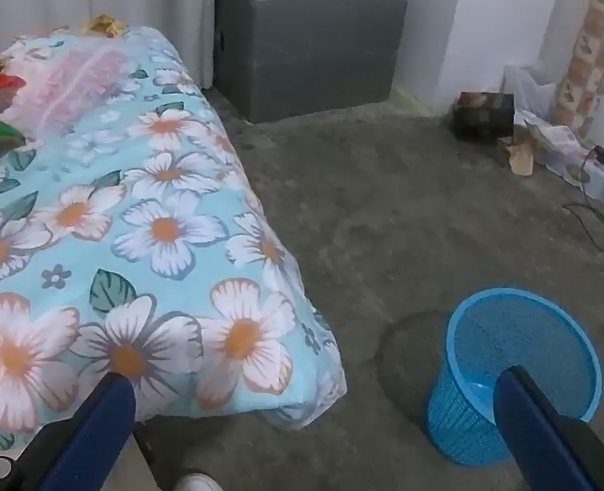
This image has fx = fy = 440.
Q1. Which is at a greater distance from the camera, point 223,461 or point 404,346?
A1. point 404,346

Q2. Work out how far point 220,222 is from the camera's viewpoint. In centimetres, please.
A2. 26.5

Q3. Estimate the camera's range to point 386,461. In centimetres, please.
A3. 63.8

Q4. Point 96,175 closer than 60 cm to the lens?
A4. Yep

